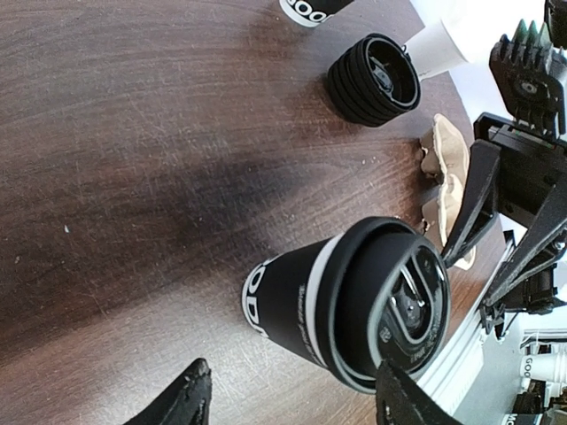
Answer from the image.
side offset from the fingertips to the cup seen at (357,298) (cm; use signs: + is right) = +2.4
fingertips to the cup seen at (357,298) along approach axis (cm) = 2.5
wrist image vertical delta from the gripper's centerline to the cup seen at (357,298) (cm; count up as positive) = +1.4
